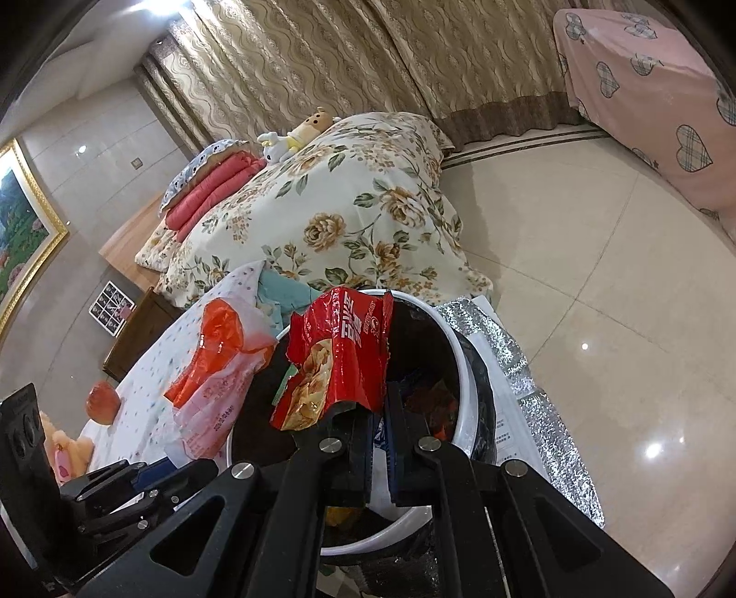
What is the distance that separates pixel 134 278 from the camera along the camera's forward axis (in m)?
1.23

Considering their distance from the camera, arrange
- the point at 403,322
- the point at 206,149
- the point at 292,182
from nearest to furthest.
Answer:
1. the point at 403,322
2. the point at 292,182
3. the point at 206,149

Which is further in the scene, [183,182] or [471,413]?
[183,182]

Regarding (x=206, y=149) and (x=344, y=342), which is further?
(x=206, y=149)

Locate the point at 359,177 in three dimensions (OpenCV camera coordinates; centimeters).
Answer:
(-4.0, -38.0, 71.3)

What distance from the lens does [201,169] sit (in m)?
1.08

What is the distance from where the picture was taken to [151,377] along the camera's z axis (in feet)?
1.15

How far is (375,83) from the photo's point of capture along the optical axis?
1.29 metres

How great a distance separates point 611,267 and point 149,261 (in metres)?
2.13

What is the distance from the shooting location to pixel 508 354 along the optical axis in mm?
409

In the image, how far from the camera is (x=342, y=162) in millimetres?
714

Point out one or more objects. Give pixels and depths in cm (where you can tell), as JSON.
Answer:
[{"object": "apple", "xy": [104, 403]}, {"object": "bench", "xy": [152, 368], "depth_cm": 37.1}, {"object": "bed", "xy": [350, 216], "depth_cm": 76.9}, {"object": "red snack bag", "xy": [341, 354], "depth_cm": 10.5}]

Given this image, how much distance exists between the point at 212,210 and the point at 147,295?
0.60 m

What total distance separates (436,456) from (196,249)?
131.7 cm

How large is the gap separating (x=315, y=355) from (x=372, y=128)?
1016 millimetres

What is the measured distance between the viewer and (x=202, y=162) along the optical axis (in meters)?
1.06

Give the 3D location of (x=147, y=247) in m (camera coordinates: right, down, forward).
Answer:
(-1.399, -0.426, 1.300)

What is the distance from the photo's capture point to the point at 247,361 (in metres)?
0.15
